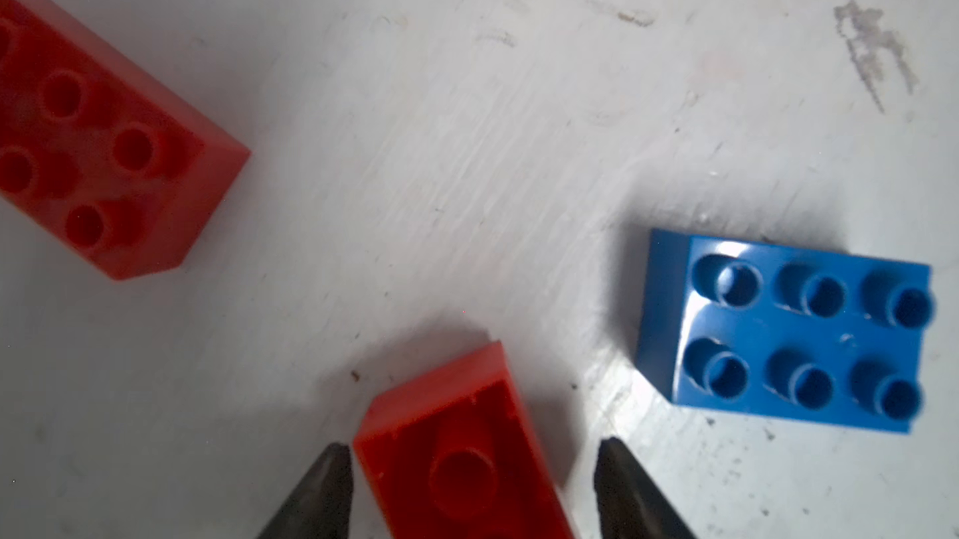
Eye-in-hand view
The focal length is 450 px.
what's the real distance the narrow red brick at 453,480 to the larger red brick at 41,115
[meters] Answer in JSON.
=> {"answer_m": 0.105}
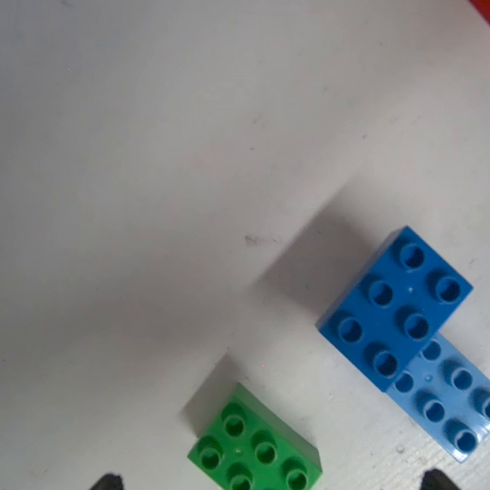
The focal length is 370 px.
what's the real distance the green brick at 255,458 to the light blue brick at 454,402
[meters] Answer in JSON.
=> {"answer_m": 0.084}
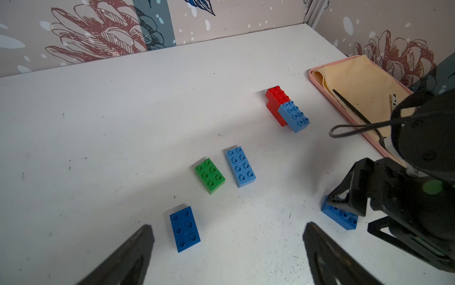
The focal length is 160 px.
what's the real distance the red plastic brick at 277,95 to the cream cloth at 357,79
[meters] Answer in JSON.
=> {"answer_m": 0.318}
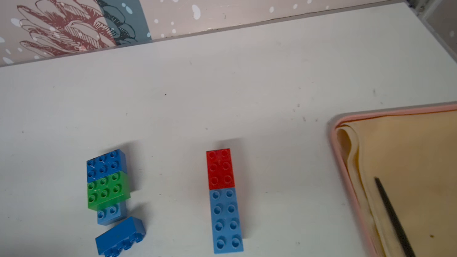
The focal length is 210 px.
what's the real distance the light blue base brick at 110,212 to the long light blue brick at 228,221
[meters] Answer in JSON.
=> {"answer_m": 0.152}
